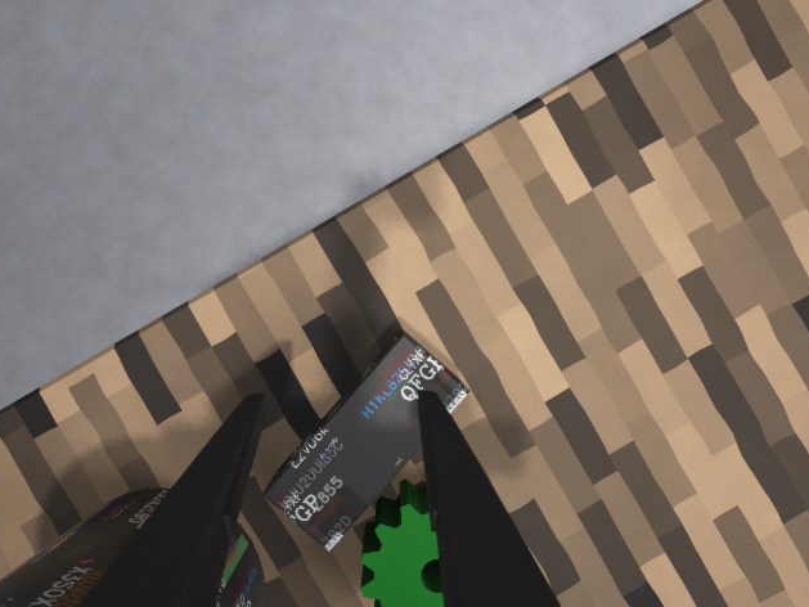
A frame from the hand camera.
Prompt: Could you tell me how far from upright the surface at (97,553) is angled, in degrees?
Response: 0

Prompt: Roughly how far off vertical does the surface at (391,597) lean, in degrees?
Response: 90

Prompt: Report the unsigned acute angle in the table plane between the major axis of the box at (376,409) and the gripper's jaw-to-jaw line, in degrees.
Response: 48

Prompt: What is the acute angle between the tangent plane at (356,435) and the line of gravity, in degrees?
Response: 90

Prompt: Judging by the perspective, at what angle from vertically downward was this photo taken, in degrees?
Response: 2

